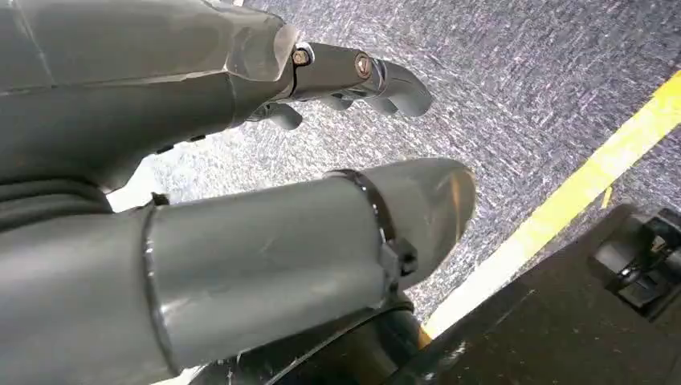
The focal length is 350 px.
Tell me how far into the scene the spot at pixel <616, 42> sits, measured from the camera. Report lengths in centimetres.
45.4
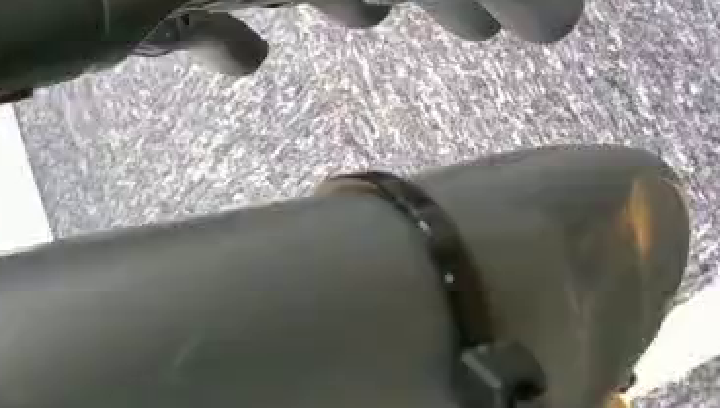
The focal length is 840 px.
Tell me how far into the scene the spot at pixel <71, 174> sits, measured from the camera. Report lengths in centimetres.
118.8
